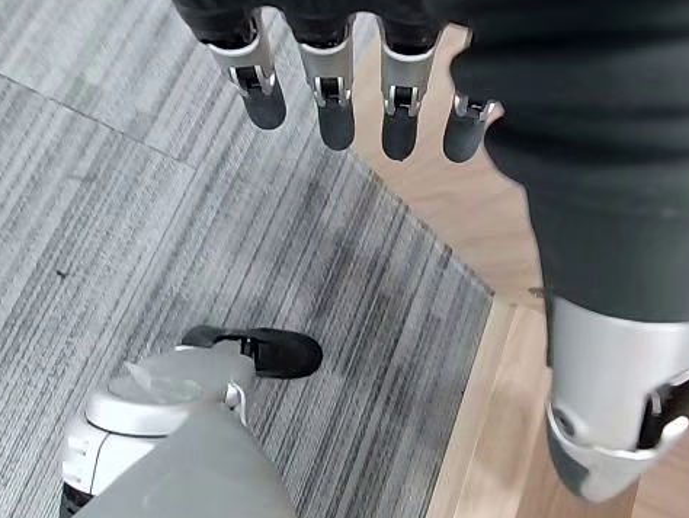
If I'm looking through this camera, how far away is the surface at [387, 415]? 676 mm
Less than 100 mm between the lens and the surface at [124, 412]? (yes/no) No
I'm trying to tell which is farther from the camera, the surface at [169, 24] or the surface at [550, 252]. The surface at [169, 24]
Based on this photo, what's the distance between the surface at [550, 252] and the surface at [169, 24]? 688 mm
